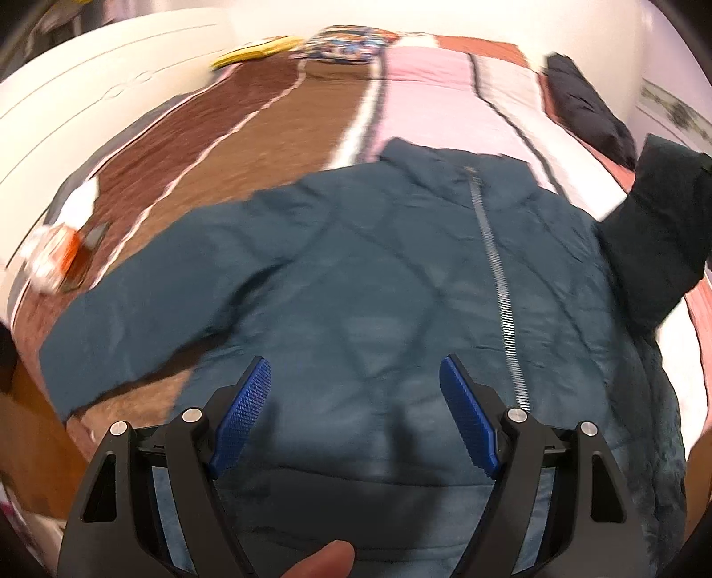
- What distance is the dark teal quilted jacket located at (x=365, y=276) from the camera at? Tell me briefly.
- Approximately 23.6 centimetres.
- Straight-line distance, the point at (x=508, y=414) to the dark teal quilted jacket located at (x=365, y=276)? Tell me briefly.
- approx 17.9 centimetres
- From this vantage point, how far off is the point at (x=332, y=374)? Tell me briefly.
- It's about 18.4 centimetres away.
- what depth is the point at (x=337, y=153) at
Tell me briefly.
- I'd say 40.8 centimetres.
